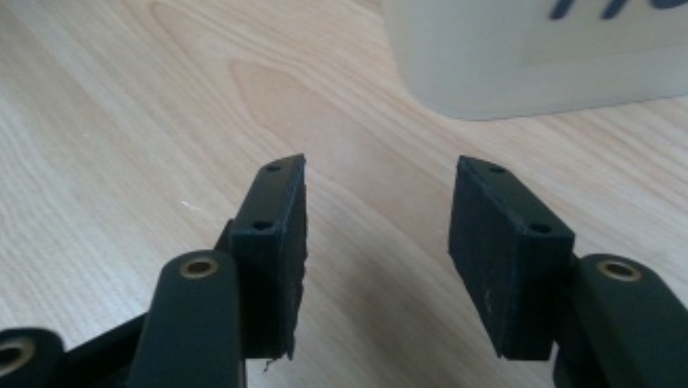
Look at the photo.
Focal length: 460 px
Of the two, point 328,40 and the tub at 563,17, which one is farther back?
Of point 328,40 and the tub at 563,17, the more remote from the camera is point 328,40.

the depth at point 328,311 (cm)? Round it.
Along the camera's viewing axis, point 328,311 is 12 centimeters out.

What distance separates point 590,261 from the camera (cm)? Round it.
From where the picture was taken, point 590,261 is about 7 centimeters away.

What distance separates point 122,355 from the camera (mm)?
The z-distance from the camera to point 122,355 is 65 millimeters.

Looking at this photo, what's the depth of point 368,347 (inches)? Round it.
From where the picture was taken, point 368,347 is about 5 inches away.

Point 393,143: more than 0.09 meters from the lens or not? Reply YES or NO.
YES.

